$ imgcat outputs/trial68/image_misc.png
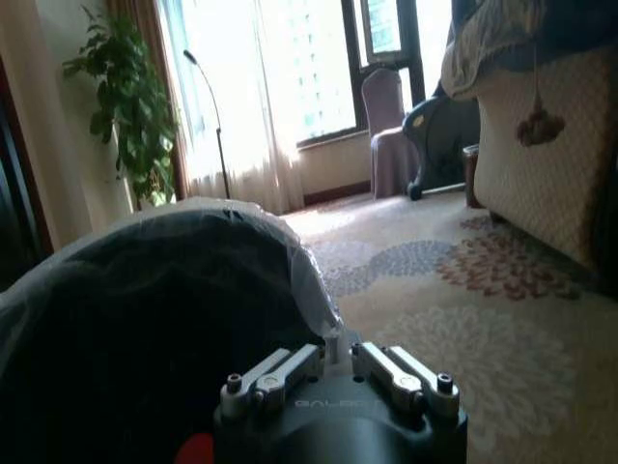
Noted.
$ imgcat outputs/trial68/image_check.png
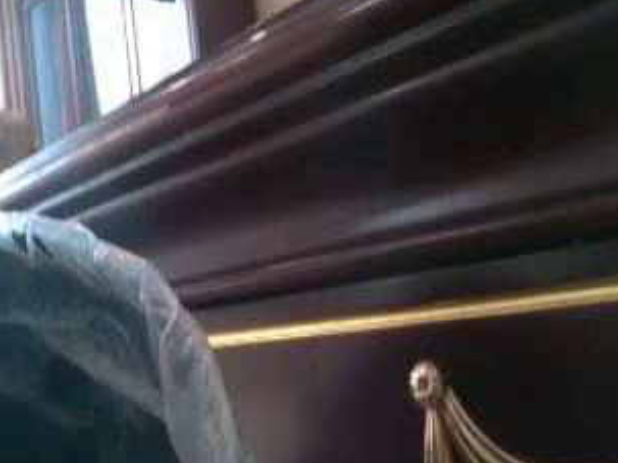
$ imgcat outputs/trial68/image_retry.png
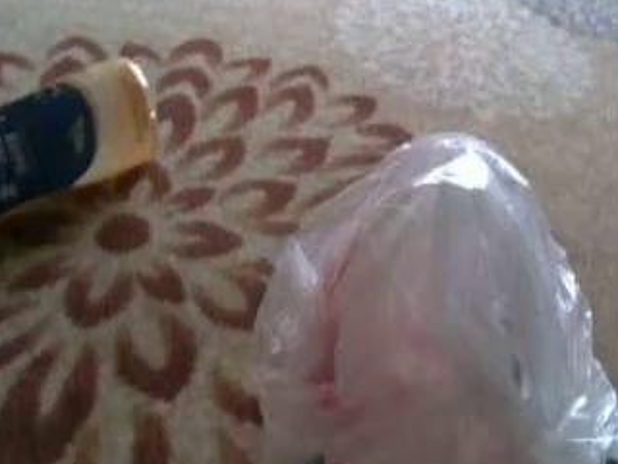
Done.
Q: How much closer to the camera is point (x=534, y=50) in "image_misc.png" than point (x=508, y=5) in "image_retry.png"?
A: 0.5 ft.
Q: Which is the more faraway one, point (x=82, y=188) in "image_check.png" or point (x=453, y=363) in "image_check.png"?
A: Point (x=82, y=188) in "image_check.png".
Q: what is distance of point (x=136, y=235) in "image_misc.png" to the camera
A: Approx. 0.7 ft.
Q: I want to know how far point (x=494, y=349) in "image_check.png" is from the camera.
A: Approx. 1.0 ft.
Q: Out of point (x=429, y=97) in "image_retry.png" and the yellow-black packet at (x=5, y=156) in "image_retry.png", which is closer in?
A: The yellow-black packet at (x=5, y=156) in "image_retry.png".
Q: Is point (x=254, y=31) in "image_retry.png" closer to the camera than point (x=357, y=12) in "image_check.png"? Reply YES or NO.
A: NO.
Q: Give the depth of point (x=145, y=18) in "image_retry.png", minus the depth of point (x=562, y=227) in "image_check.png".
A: 1.5 ft.
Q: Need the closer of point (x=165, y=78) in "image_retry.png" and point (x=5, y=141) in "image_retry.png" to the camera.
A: Point (x=5, y=141) in "image_retry.png".
